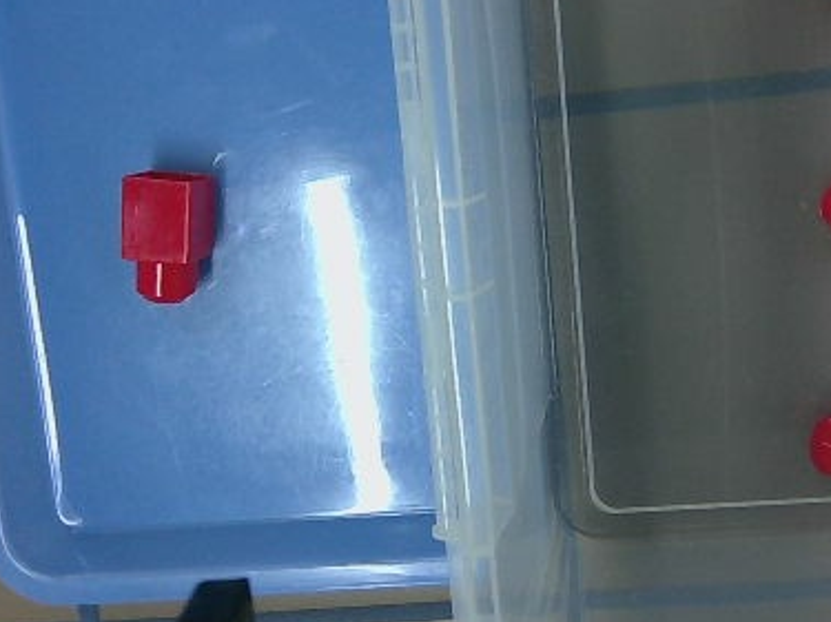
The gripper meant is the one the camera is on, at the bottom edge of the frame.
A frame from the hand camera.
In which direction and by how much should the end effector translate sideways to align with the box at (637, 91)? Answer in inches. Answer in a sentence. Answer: Laterally, the box at (637, 91) lies away from the gripper tips by 2.2 inches right.
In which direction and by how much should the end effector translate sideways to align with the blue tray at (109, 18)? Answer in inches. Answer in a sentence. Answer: Laterally, the blue tray at (109, 18) lies away from the gripper tips by 7.3 inches left.
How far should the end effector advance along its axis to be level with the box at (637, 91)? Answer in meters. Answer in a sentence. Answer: Only counting the approach direction, the box at (637, 91) is forward of the fingertip plane by 0.307 meters.
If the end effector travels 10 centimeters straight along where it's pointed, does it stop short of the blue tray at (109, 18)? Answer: Yes
